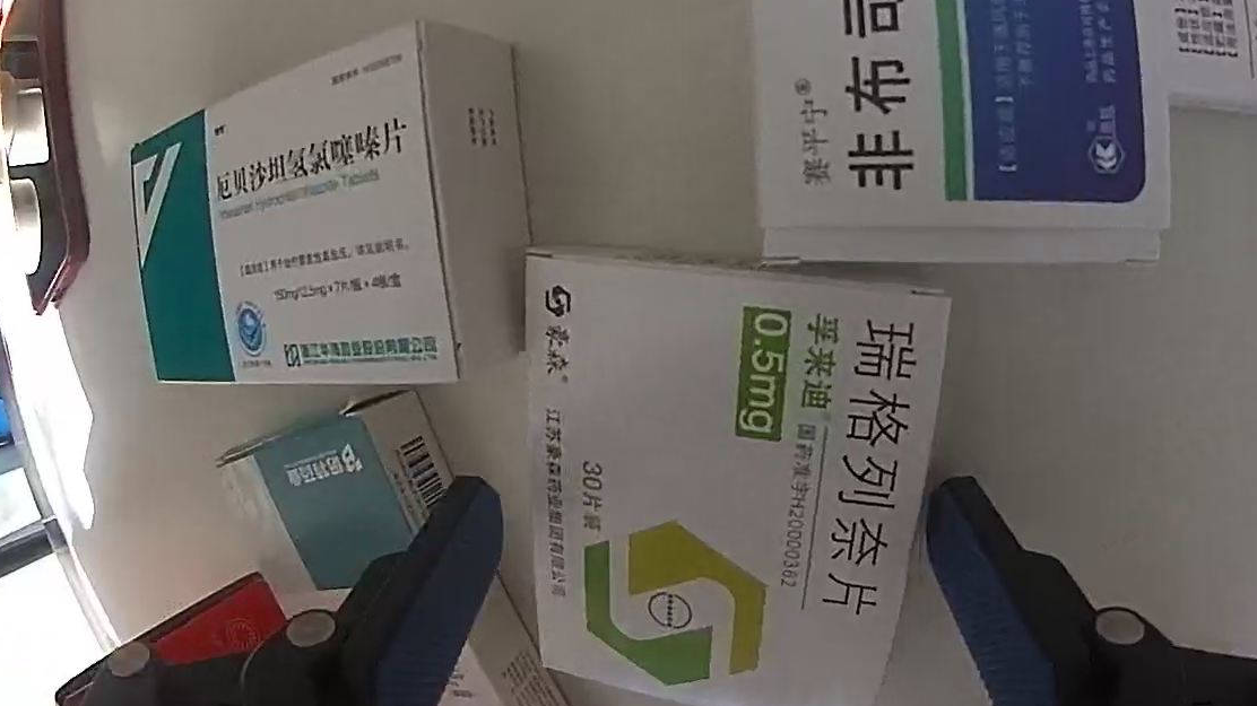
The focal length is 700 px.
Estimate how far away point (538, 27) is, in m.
0.13
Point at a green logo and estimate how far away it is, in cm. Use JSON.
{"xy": [764, 325], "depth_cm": 11.2}
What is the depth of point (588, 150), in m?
0.13
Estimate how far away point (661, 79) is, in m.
0.12
